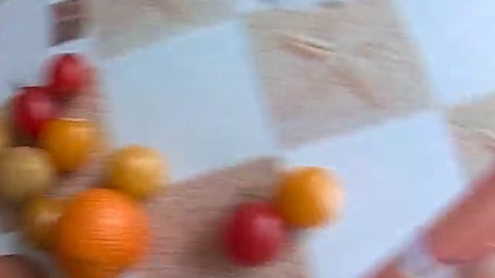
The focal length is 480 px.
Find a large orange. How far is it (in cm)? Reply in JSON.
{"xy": [102, 237], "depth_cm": 15.6}
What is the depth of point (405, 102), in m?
0.173
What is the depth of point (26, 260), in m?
0.195
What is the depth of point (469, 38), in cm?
17.2
